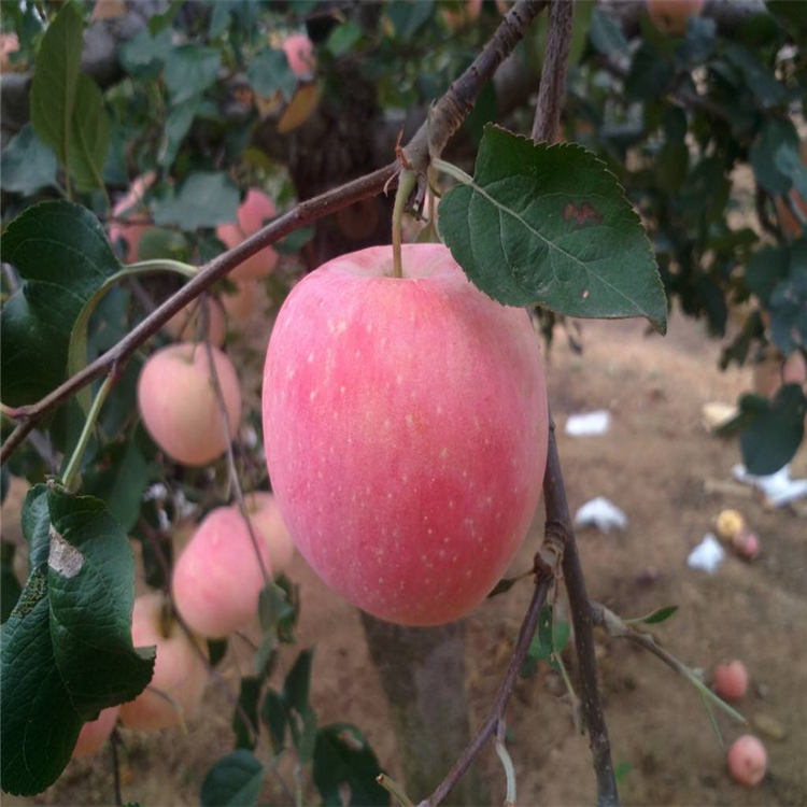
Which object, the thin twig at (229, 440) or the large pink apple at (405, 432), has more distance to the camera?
the thin twig

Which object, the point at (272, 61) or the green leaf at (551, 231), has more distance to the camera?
the point at (272, 61)

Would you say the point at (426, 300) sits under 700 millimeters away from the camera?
yes

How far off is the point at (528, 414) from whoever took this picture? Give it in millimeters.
304 millimeters

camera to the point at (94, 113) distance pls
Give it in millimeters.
419 millimeters

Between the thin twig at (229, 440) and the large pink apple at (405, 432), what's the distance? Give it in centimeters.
19.6 centimeters

